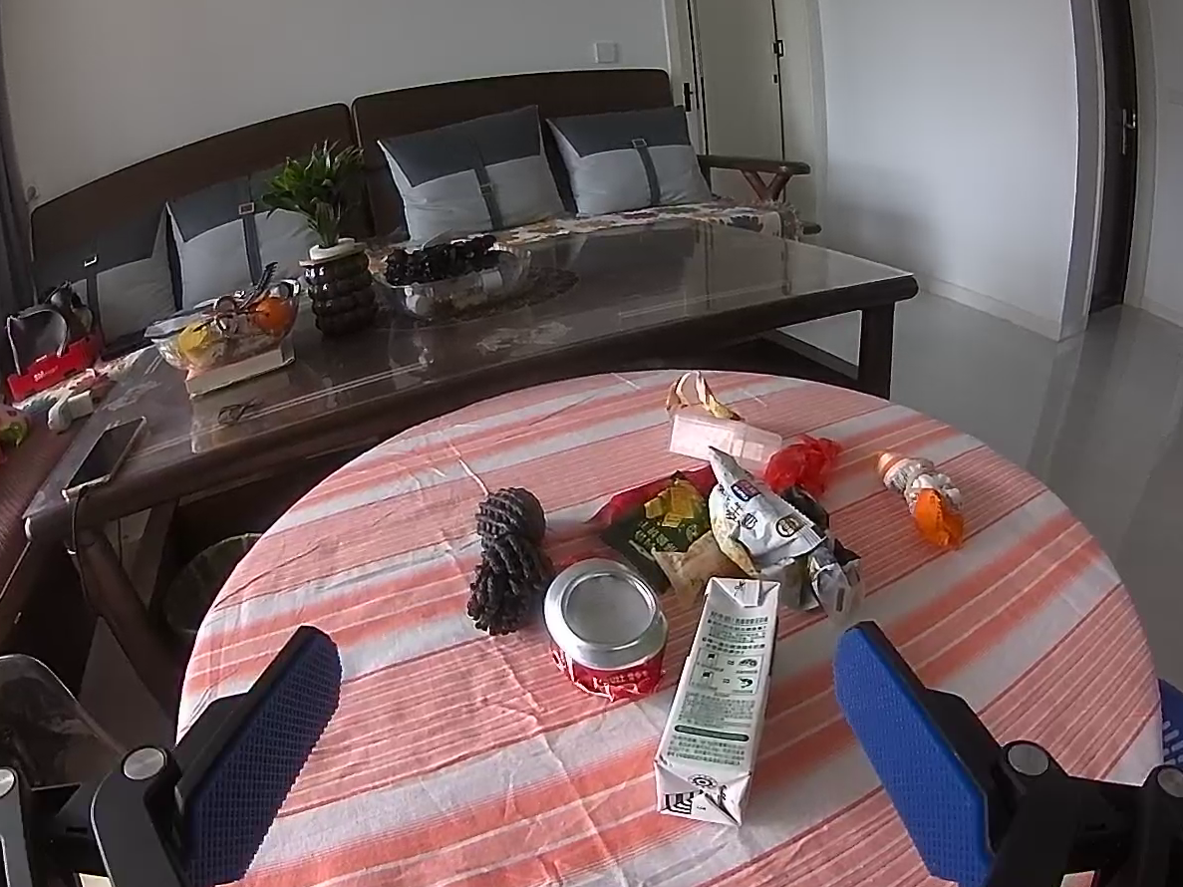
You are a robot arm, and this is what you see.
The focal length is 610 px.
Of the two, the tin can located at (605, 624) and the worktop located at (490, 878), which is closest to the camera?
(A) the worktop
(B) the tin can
A
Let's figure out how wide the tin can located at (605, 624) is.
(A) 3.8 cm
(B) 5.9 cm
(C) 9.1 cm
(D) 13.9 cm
B
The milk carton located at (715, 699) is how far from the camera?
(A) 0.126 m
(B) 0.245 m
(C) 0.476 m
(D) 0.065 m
B
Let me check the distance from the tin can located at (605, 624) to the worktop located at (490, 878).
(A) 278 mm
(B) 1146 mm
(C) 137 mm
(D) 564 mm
C
